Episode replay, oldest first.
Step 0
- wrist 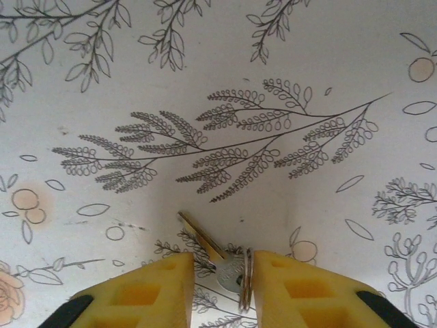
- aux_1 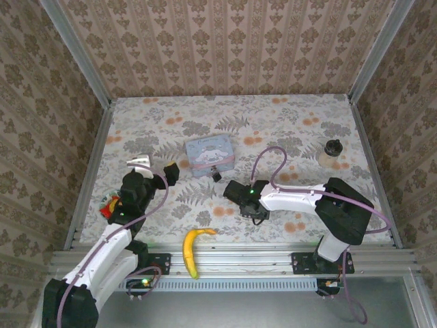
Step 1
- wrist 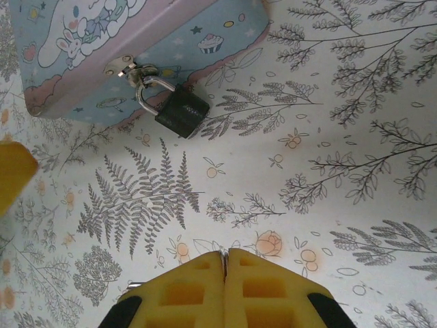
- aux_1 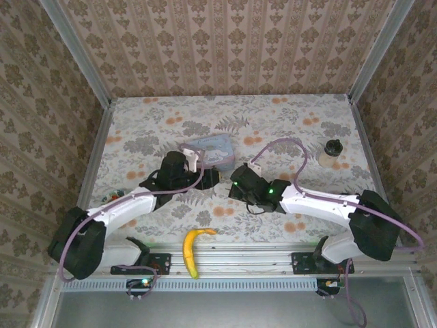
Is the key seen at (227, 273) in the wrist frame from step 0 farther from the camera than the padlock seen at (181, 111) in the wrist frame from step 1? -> No
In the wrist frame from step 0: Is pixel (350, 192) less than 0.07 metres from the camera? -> No
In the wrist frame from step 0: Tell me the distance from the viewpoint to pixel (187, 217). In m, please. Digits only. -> 0.09
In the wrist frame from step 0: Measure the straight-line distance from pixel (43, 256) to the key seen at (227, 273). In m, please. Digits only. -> 0.07
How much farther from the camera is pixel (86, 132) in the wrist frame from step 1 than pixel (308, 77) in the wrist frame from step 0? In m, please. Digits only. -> 0.19
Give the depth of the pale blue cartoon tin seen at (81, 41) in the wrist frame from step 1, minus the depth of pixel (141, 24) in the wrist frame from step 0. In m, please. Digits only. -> 0.08
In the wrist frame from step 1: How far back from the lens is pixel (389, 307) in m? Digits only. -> 0.14
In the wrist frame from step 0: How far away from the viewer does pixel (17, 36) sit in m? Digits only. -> 0.08
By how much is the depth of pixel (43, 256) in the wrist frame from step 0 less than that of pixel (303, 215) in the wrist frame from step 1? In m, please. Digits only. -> 0.07
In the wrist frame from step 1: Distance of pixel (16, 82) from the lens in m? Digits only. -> 0.35
